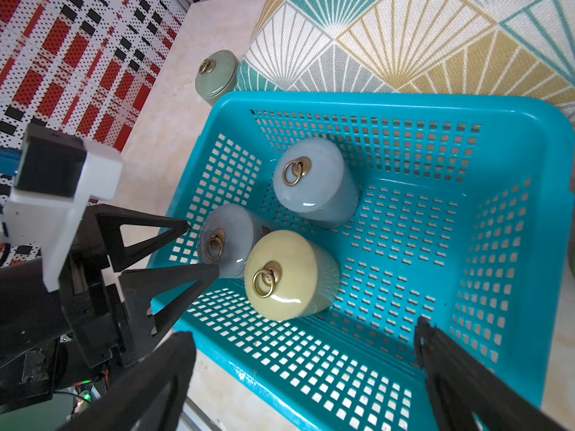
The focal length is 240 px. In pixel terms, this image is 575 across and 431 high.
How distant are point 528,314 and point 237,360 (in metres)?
0.21

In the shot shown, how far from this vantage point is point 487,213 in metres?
0.22

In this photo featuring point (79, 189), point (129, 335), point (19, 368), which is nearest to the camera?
point (79, 189)

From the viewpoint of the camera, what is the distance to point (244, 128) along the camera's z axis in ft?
1.13

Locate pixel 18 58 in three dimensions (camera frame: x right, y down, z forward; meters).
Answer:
(-0.523, -0.286, 0.499)

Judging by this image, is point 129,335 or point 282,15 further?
point 282,15

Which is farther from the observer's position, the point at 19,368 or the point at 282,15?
the point at 19,368

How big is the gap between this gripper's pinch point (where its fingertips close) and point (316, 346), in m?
0.18

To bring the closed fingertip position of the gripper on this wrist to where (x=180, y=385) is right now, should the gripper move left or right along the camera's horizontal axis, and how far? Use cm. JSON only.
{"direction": "left", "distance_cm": 4.6}

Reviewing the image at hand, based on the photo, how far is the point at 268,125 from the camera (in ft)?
1.05

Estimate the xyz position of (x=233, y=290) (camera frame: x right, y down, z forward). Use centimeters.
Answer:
(-7.4, 9.7, 34.1)

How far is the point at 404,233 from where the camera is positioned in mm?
273

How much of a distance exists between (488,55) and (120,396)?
0.26 m

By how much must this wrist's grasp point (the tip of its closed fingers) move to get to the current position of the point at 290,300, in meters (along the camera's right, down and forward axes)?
(-0.003, 0.022, 0.125)

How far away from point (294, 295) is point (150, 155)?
0.50 meters

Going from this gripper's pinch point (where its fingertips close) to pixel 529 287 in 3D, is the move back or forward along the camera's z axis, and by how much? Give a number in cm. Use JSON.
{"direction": "forward", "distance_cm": 4.1}

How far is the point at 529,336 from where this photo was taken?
5.23 inches

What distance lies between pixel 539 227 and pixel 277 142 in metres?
0.29

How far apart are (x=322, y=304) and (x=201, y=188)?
0.684 feet

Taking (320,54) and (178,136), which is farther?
(178,136)

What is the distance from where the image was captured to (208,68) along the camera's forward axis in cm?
37.6

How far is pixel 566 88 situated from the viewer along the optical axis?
0.492 feet

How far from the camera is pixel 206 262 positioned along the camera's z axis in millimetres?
278

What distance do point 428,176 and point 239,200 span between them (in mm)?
255

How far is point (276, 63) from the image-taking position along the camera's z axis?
0.870 feet

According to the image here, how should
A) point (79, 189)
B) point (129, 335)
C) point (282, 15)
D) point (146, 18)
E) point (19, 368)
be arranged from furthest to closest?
point (146, 18) > point (19, 368) > point (282, 15) > point (129, 335) > point (79, 189)

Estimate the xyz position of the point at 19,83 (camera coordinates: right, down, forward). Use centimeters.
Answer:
(-52.9, -24.5, 50.8)
